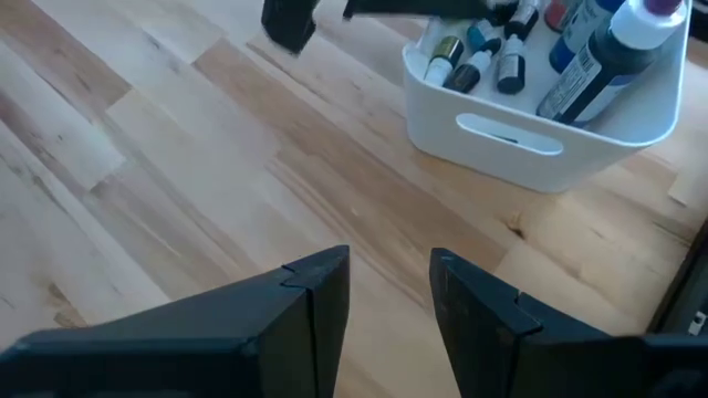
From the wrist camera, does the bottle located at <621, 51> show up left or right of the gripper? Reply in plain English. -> Compared with the jaws, the bottle located at <621, 51> is off to the right.
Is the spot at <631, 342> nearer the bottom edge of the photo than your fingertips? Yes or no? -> Yes.
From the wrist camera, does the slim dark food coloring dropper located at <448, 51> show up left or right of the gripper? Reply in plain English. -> Compared with the jaws, the slim dark food coloring dropper located at <448, 51> is off to the right.
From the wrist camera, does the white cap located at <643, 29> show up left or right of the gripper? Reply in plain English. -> Compared with the jaws, the white cap located at <643, 29> is off to the right.
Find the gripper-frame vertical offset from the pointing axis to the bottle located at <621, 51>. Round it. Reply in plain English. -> For the arm to point straight at the bottle located at <621, 51>, its up/down shift in the gripper's frame is 6 centimetres up.
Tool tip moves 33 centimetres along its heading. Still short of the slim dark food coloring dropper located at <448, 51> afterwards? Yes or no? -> no
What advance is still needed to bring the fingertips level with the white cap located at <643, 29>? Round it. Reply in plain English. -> Projected onto the approach axis, the distance from the fingertips to the white cap located at <643, 29> comes to 10 centimetres.
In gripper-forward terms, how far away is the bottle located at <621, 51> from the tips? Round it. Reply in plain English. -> The along-axis distance from the fingertips to the bottle located at <621, 51> works out to 10 centimetres.
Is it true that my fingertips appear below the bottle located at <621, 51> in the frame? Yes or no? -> Yes.
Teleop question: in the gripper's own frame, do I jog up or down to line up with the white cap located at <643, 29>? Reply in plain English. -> For pointing at the white cap located at <643, 29>, the required vertical shift in the gripper's frame is up.
